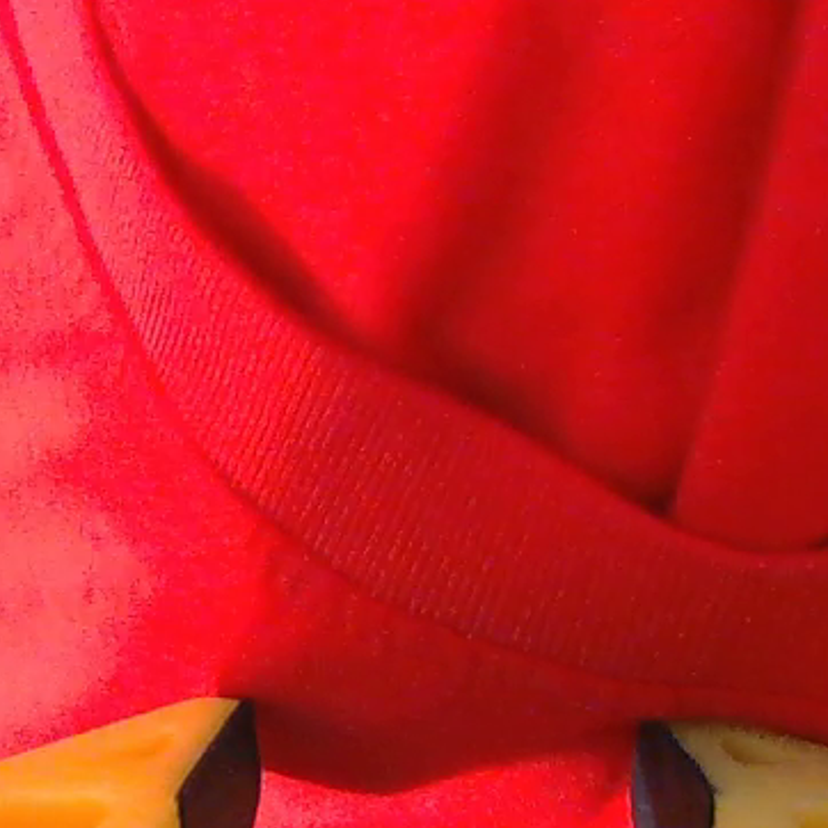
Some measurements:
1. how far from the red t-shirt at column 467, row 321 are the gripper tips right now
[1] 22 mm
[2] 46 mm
2
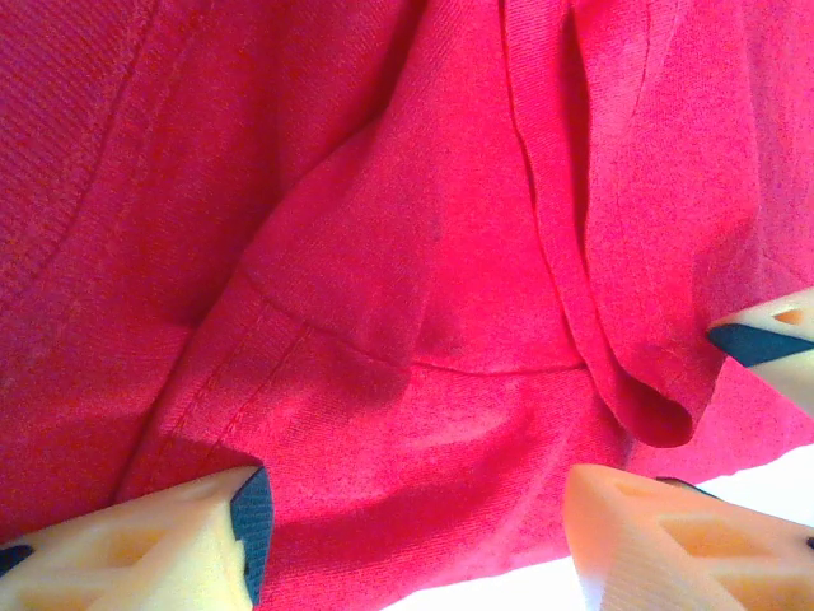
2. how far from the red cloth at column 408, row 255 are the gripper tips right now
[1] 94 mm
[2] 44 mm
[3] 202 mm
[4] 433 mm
2
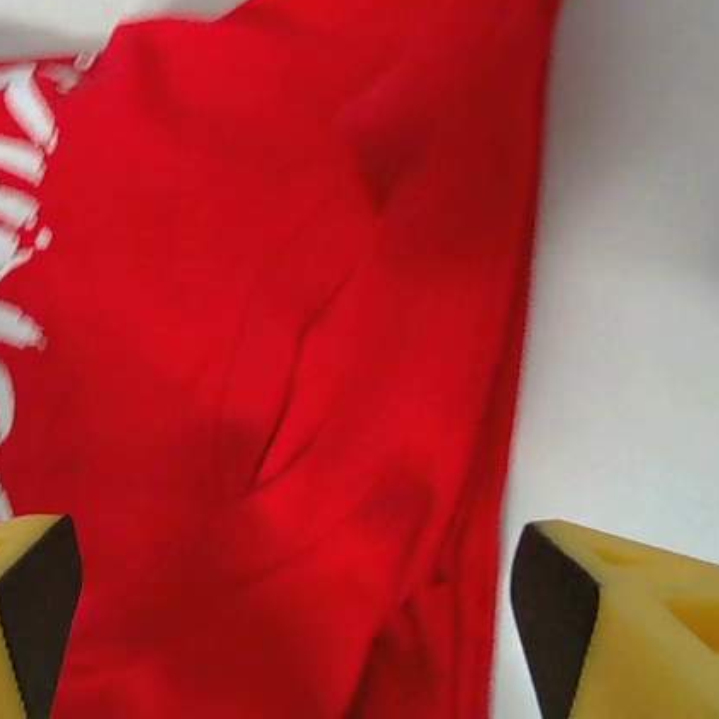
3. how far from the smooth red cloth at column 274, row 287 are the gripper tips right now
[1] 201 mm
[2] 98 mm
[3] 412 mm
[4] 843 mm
2
